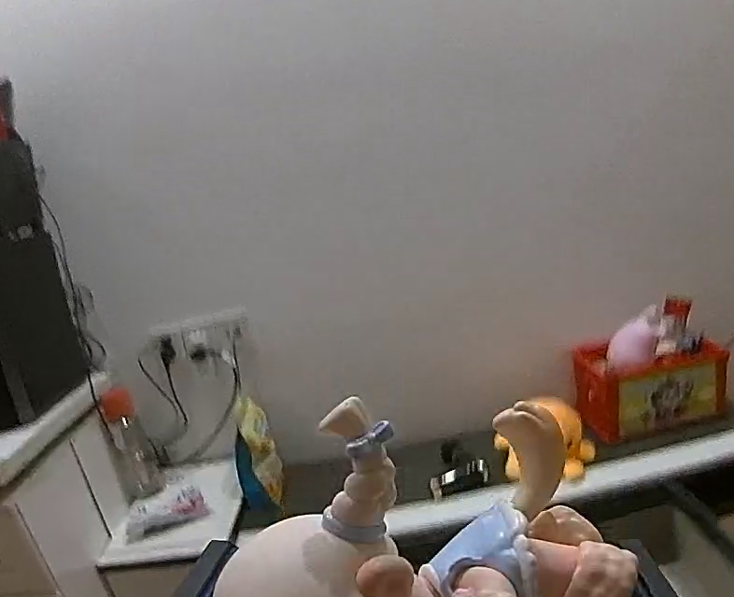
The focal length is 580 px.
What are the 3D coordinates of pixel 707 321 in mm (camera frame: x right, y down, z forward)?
(881, 33, 1315)

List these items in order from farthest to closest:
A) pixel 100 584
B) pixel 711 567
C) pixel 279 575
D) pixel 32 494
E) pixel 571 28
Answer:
pixel 571 28, pixel 100 584, pixel 32 494, pixel 711 567, pixel 279 575

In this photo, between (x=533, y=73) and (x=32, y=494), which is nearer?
(x=32, y=494)

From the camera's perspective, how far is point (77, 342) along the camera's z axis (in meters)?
1.23

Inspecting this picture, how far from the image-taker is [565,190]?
4.140 ft

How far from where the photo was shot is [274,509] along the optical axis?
114.1cm

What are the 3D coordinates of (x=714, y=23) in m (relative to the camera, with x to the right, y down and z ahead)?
(0.870, -0.768, 1.188)

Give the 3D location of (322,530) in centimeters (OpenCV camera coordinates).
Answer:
(-0.8, 3.7, 8.8)

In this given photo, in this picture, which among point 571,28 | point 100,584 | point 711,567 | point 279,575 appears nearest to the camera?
point 279,575

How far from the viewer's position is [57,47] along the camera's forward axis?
1.19 meters

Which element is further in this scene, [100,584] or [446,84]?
[446,84]

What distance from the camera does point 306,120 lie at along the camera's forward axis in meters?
1.23

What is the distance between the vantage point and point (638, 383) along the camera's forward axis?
3.647ft

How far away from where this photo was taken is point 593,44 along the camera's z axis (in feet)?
3.95

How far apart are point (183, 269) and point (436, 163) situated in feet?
2.02

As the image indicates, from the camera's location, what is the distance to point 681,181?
1257 millimetres

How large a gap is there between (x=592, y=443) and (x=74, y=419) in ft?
3.65

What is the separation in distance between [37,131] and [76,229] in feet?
0.92

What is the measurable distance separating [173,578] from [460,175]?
1038 millimetres

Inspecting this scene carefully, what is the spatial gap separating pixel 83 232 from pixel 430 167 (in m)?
0.82

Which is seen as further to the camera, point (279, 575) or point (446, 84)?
point (446, 84)

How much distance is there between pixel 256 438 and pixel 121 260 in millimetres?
531

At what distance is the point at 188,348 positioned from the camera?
1298 mm
